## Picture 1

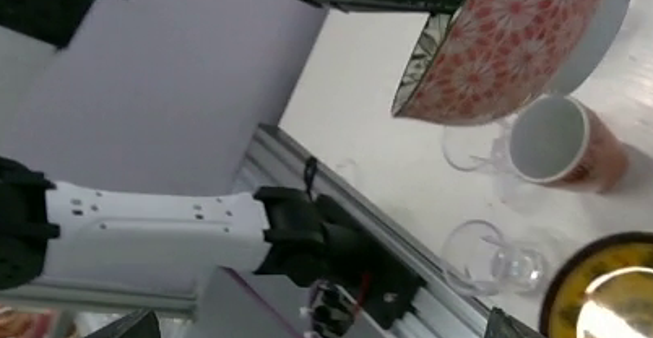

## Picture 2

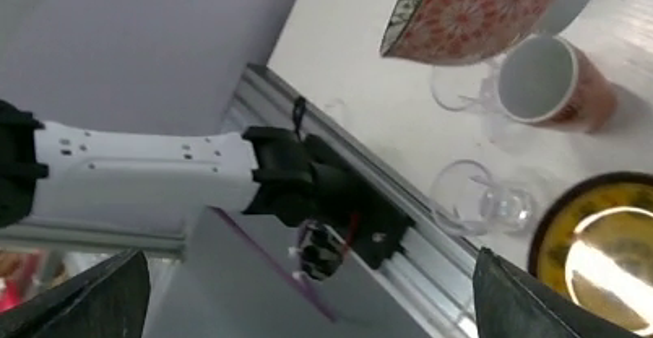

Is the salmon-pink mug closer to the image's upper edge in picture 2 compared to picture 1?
Yes
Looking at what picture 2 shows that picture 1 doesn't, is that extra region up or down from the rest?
Down
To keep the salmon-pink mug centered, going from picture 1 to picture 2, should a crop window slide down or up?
Up
